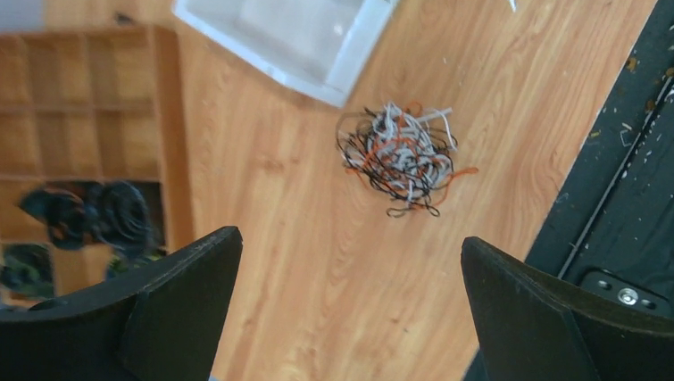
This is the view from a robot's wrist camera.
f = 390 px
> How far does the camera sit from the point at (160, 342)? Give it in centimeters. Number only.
9.1
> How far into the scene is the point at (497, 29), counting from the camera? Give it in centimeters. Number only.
33.4
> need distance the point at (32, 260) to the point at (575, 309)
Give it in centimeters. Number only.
60.3
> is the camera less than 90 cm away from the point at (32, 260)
Yes.
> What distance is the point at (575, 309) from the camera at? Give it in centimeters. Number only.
7.5
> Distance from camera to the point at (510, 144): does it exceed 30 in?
No.
